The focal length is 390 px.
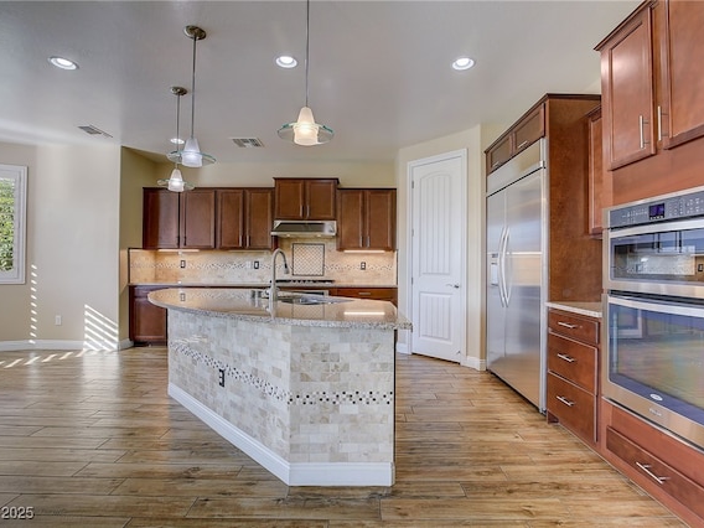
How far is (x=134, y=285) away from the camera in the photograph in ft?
17.5

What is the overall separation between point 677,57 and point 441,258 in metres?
3.06

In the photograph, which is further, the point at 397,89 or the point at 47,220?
the point at 47,220

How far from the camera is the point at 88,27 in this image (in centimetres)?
259

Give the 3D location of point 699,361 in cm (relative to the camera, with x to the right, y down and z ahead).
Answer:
(138, 39, 151)

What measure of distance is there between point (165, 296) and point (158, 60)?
1.79m

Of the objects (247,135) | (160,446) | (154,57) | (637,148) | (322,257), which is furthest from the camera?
(322,257)

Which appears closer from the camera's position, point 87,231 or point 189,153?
point 189,153

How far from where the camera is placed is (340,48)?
277 centimetres

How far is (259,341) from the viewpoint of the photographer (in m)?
2.18

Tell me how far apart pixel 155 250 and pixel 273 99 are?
3368 mm

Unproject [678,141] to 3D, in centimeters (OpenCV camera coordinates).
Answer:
(139, -52, 162)

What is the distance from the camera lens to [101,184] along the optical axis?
16.9 ft

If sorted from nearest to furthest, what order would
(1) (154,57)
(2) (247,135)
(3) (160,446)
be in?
(3) (160,446) < (1) (154,57) < (2) (247,135)

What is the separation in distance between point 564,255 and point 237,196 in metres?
4.36

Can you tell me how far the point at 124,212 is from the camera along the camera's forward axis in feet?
17.2

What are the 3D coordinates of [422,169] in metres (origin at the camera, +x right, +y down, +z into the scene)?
(0.88, -1.18, 4.82)

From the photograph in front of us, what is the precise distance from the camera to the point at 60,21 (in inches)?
99.8

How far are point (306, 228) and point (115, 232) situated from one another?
2.47 meters

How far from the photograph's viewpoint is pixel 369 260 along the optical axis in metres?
5.75

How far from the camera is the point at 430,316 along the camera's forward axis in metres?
4.64

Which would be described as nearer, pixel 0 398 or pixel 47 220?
pixel 0 398

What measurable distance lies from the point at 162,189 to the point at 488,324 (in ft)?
15.7
